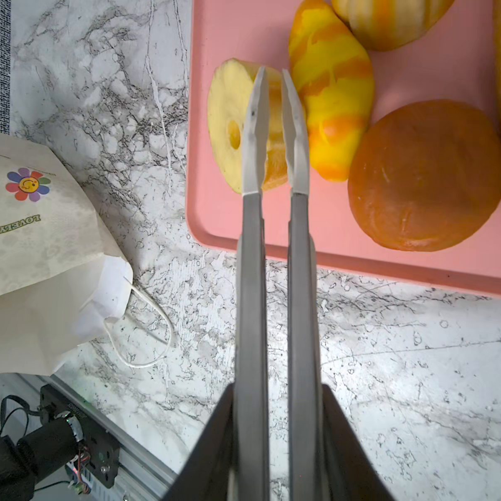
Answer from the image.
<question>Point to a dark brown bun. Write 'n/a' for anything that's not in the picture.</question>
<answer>x=426, y=174</answer>
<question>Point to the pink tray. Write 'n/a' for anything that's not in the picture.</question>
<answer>x=456, y=268</answer>
